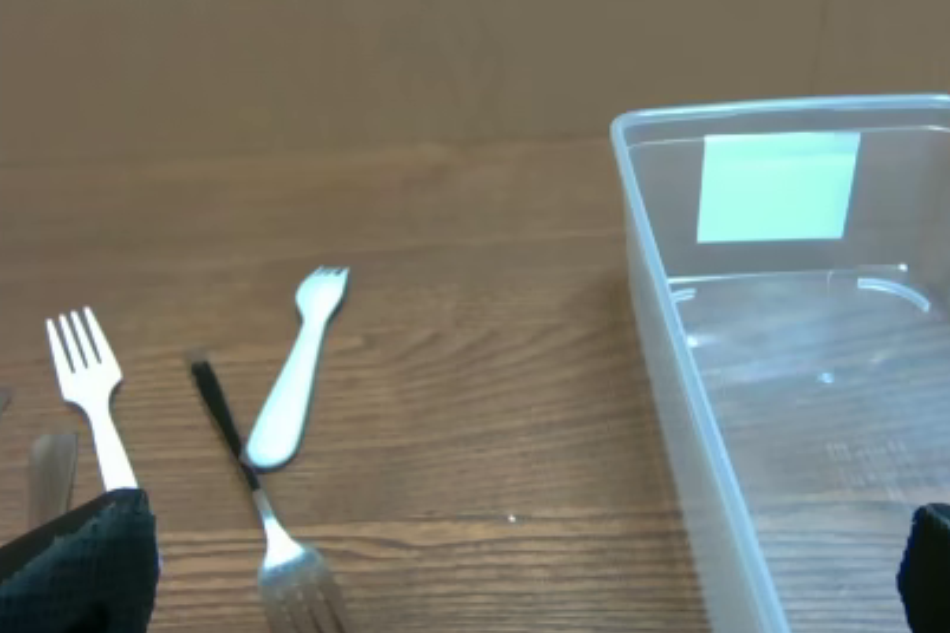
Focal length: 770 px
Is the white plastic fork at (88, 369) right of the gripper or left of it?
left
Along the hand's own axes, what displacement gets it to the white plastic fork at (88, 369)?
8.9 inches left, 5.9 inches down, 9.9 inches forward
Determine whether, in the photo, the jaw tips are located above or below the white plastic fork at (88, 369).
below
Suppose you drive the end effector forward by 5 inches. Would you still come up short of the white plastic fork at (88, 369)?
yes
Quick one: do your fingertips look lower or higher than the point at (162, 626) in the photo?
higher
